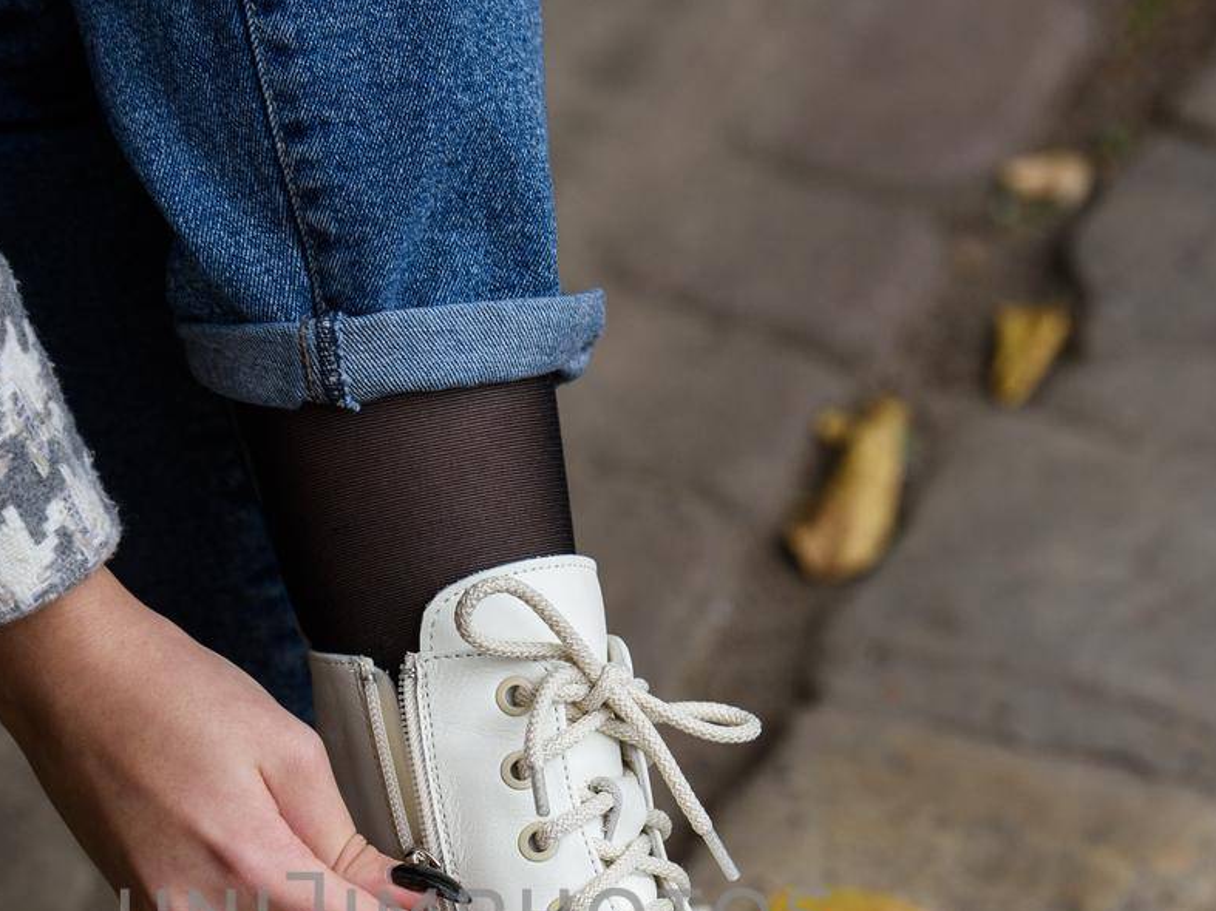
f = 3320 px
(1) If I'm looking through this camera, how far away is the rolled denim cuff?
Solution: 103.1cm
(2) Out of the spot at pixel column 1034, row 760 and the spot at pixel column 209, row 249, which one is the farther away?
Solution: the spot at pixel column 1034, row 760
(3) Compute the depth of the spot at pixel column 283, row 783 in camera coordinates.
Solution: 101.4cm
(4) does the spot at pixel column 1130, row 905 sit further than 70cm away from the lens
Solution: yes
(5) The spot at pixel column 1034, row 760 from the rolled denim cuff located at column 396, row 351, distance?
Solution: 52.3cm
